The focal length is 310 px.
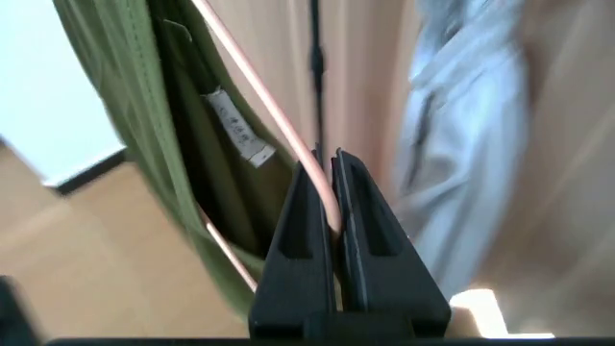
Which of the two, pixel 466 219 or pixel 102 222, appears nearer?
pixel 466 219

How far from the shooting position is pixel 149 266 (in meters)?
1.250

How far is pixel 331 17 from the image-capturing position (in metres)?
0.716

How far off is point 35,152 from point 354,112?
1466 millimetres

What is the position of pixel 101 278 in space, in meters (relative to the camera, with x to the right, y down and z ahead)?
(-0.817, 0.424, 1.241)

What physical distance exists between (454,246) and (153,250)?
1.264 metres

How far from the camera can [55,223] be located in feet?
4.731

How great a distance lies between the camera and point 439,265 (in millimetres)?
388

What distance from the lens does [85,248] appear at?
1337 mm

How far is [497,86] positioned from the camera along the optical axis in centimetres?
24.1

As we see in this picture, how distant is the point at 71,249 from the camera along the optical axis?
134.0 cm

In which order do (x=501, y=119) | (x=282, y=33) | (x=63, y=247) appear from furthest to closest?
(x=63, y=247), (x=282, y=33), (x=501, y=119)

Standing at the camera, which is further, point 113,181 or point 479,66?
point 113,181

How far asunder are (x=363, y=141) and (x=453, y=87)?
67.6cm

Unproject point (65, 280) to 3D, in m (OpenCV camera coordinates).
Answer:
(-0.971, 0.437, 1.253)

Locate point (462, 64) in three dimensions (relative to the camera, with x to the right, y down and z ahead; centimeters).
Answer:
(13.6, -9.3, 26.5)

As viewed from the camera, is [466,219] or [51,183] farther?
[51,183]

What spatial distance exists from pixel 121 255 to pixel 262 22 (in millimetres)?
1102

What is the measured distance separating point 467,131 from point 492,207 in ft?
0.293

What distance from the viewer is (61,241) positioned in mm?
1371

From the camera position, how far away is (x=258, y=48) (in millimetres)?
897

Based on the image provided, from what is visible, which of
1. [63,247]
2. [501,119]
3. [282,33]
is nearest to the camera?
[501,119]

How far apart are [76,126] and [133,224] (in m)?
0.573
